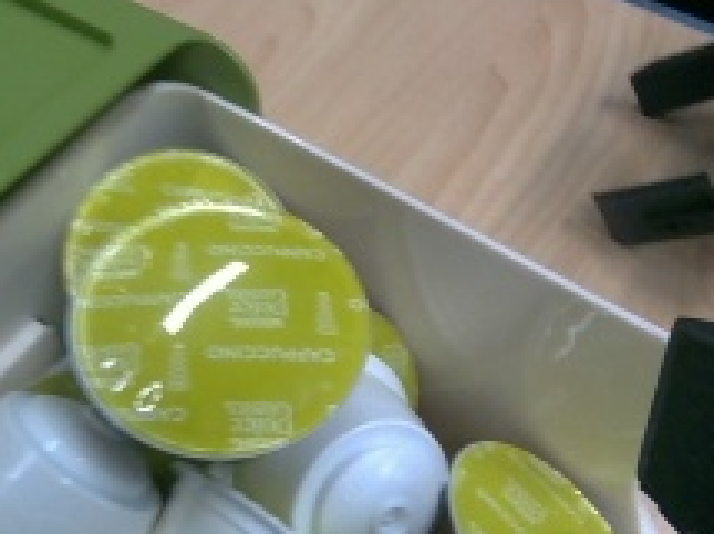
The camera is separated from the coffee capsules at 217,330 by 0.124 m.
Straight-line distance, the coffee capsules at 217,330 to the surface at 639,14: 0.360 m.
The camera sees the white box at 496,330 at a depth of 0.165 m.
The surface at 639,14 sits 0.411 m from the camera.
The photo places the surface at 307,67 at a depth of 0.353 m.
